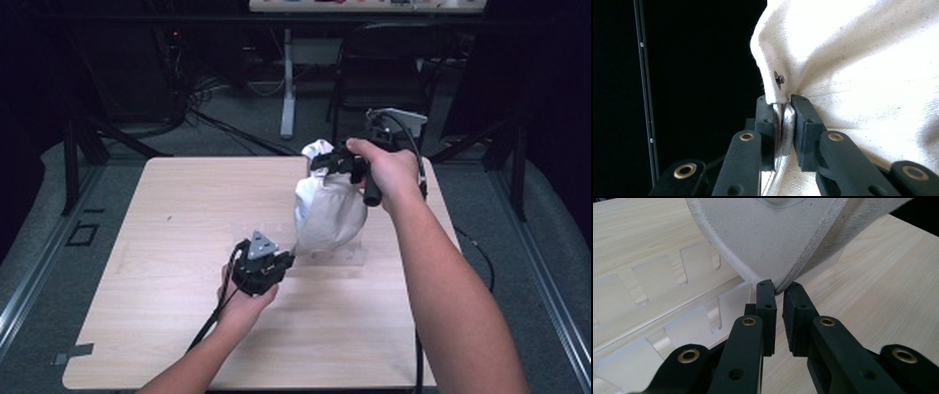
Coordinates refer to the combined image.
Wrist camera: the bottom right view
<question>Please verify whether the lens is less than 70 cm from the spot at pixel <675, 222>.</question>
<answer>yes</answer>
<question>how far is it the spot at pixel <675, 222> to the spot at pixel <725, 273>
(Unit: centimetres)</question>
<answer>15.7</answer>
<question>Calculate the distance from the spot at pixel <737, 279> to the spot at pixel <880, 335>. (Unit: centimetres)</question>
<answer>18.0</answer>
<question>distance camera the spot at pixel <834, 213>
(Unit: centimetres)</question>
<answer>7.4</answer>
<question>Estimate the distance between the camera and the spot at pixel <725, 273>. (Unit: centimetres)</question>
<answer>21.7</answer>
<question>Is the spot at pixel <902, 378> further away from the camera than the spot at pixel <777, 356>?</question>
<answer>no</answer>
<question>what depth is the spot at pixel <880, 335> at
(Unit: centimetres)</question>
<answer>19.5</answer>
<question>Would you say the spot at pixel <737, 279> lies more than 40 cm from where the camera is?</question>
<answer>no</answer>
